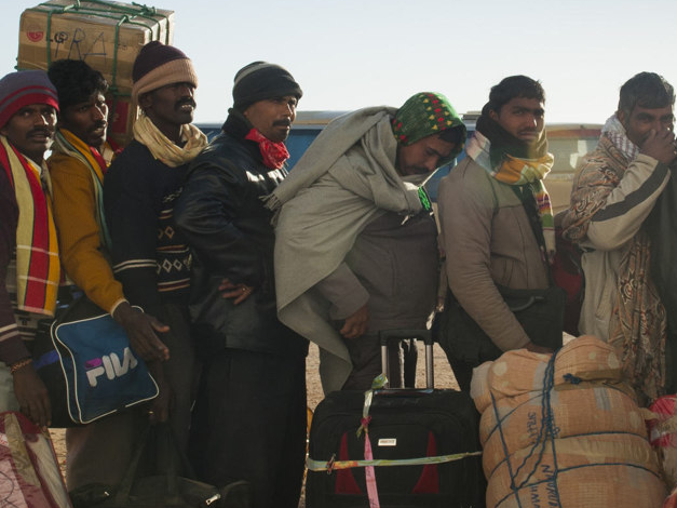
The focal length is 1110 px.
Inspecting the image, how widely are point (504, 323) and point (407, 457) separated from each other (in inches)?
32.8

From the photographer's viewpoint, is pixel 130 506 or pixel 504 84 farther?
pixel 504 84

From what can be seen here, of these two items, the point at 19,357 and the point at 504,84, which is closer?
the point at 19,357

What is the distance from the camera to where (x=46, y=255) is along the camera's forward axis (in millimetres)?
4406

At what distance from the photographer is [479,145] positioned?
15.9ft

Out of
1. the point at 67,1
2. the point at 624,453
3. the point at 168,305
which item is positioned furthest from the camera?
the point at 67,1

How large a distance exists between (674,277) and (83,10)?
3084 mm

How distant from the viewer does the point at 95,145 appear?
202 inches

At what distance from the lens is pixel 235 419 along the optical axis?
4544 millimetres

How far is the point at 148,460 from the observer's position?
475 centimetres

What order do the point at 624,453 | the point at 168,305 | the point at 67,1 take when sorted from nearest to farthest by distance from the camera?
the point at 624,453 < the point at 168,305 < the point at 67,1

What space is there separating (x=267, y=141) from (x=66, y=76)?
0.95 m

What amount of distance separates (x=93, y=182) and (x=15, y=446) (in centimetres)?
131

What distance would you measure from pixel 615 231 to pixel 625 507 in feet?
4.21

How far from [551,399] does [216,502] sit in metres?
1.34

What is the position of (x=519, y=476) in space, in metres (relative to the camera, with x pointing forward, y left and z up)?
(3.86, -0.63, -0.77)

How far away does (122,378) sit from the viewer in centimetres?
430

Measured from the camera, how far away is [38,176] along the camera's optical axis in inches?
177

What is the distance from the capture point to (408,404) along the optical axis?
4.12 m

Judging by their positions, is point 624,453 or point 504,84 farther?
point 504,84

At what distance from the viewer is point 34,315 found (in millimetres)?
4360

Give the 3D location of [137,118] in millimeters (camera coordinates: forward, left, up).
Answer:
(4737, 861, 579)

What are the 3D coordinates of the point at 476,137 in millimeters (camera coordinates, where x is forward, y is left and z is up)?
(4863, -597, 501)
